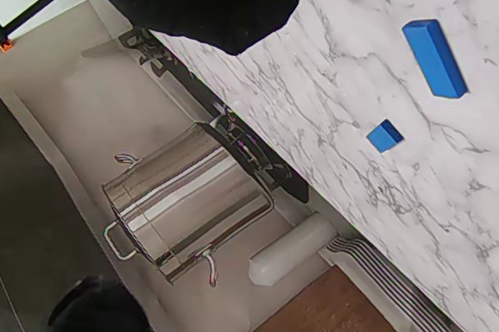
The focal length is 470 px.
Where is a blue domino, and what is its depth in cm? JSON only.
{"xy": [422, 30], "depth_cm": 22.9}
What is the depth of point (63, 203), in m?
0.920
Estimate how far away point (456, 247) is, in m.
0.432
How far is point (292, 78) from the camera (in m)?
0.464
